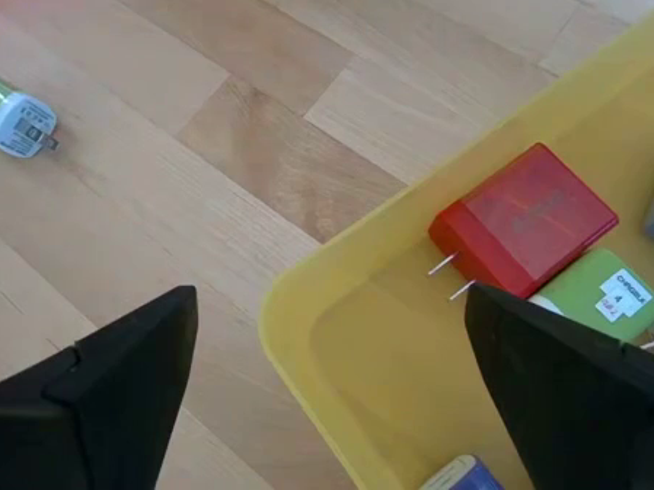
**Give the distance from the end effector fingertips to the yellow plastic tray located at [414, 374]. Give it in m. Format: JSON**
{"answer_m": 0.106}

